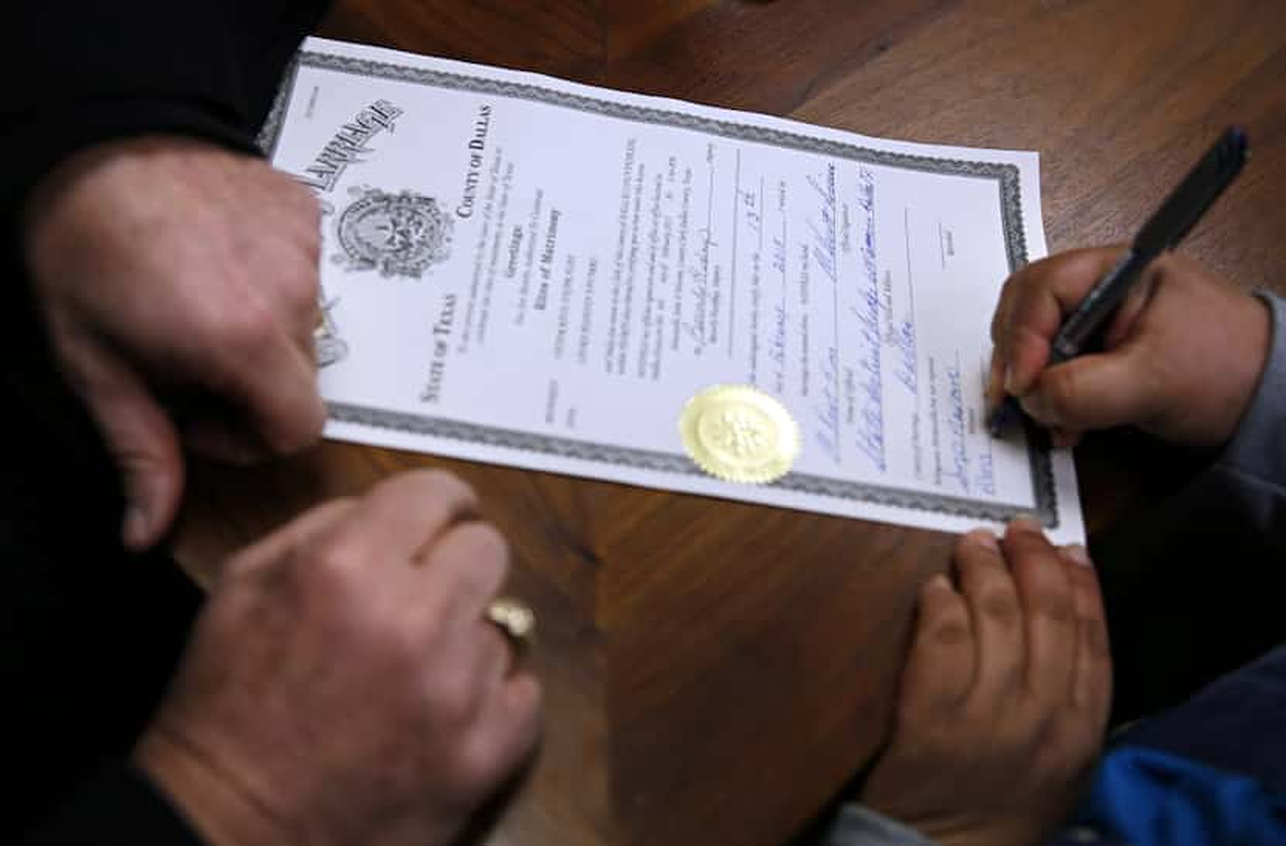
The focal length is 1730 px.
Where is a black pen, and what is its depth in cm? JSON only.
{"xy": [1139, 257], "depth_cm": 67.0}
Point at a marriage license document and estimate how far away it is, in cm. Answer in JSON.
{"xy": [657, 287], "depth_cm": 72.1}
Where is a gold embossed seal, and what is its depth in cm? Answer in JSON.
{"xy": [739, 434], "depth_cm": 68.7}
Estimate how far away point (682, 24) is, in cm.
81.6
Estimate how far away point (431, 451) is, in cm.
66.7
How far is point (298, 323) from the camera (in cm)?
64.6
